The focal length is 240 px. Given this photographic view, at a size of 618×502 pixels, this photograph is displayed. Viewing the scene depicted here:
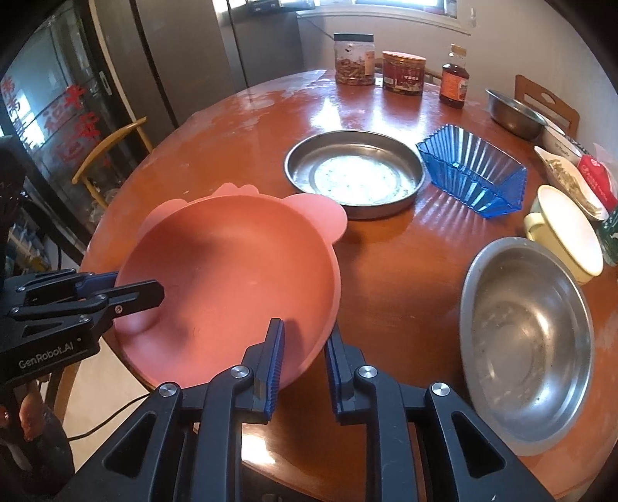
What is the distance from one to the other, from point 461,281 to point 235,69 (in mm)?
1005

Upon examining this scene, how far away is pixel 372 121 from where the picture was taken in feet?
1.01

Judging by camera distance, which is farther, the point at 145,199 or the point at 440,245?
the point at 145,199

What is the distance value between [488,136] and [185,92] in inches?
45.86

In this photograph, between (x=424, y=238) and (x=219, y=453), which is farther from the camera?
(x=424, y=238)

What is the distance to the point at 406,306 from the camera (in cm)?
15.2

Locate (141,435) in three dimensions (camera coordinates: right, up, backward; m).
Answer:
(-0.050, -0.053, -0.045)

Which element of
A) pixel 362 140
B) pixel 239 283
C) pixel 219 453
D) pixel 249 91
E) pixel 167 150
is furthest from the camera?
pixel 249 91

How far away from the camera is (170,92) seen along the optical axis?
803 mm

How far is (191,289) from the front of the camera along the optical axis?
16.2 cm

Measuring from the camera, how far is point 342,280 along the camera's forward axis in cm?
16.9

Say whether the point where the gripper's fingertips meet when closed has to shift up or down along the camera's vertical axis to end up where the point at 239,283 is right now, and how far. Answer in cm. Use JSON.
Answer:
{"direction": "up", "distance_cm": 2.3}

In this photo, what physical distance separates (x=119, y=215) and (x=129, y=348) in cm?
24.1

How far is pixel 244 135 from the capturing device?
0.32 meters

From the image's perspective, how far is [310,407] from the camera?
0.409ft

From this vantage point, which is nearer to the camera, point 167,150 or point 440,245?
point 440,245

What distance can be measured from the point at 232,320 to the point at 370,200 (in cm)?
15.6

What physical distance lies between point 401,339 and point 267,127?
0.34 m

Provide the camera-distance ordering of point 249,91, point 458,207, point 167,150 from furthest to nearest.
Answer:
point 249,91, point 167,150, point 458,207

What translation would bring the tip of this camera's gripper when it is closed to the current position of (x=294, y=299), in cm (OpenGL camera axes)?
(-0.7, 1.5, -1.5)

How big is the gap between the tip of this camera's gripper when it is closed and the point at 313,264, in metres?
0.04

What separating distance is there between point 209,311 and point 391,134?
30.9 cm

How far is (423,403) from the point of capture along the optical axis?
0.208ft

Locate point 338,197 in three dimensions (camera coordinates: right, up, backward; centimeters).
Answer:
(3.1, 6.2, -21.5)

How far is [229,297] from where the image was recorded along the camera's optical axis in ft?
0.52

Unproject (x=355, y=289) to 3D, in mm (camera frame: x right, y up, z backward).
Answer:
(36, -18, -164)

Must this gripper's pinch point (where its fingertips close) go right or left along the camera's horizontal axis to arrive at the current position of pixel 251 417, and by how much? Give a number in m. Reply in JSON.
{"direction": "left", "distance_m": 0.019}
